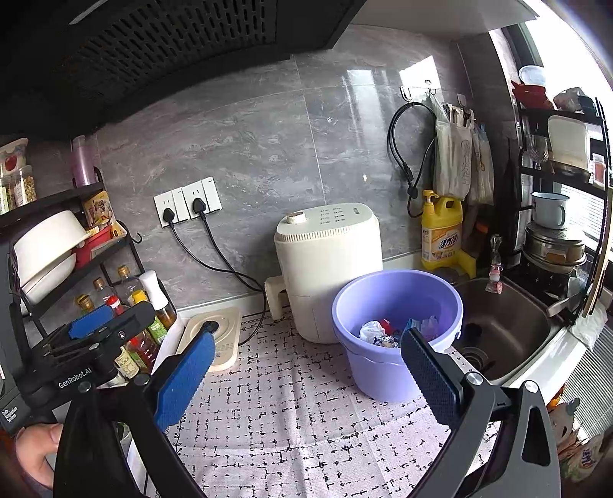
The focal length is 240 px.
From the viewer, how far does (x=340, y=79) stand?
0.466 metres

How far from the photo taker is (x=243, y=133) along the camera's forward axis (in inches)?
19.46

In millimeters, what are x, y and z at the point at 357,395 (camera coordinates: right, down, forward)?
(90, 235, 361)

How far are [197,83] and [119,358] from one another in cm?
71.5

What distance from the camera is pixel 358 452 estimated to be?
0.260 metres

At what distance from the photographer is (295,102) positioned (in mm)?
481

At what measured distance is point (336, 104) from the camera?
19.48 inches

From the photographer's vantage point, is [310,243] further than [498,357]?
No

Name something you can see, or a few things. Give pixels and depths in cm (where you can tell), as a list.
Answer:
- cream air fryer (330,264): 40.2 cm
- patterned mat (307,414): 34.5 cm
- dish rack (562,172)
- yellow detergent bottle (441,234): 59.2 cm
- sink (502,330): 50.7 cm
- purple bucket (383,368): 26.6 cm

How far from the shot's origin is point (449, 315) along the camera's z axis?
0.307m

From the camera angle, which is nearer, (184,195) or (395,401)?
(395,401)

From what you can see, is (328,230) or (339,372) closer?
(328,230)

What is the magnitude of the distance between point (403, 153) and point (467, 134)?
0.215m

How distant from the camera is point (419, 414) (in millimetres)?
291

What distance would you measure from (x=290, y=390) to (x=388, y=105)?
0.723 meters

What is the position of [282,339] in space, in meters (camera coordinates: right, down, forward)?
(-0.055, 0.182, 0.535)

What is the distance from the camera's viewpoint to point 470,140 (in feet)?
1.573

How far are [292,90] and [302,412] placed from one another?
694 millimetres
